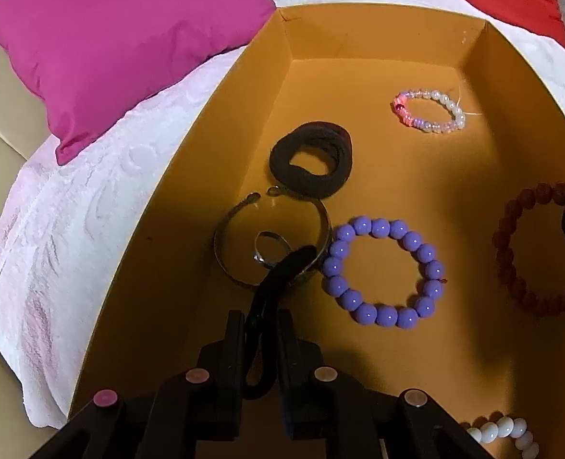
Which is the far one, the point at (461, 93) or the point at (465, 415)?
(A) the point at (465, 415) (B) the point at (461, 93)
B
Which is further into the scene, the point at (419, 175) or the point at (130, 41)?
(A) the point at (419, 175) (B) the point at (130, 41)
B
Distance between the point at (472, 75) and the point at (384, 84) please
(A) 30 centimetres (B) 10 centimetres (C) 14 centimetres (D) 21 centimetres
B
